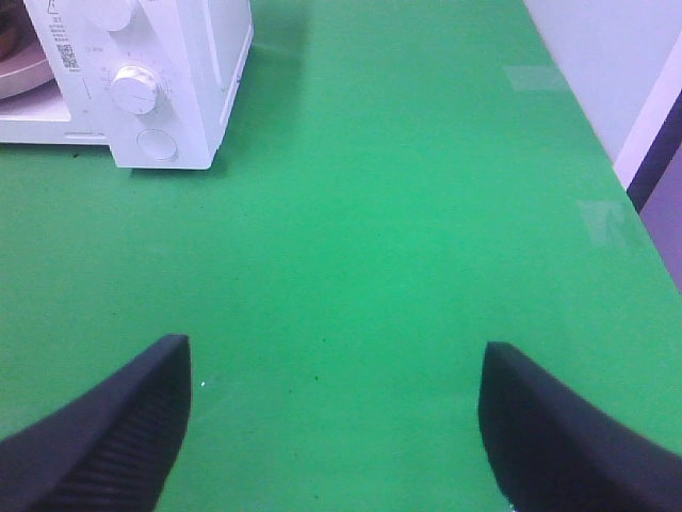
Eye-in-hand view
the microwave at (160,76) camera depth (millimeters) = 448
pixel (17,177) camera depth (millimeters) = 537
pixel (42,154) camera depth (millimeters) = 561
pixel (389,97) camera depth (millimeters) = 641
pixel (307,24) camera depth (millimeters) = 759
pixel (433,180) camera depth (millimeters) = 545
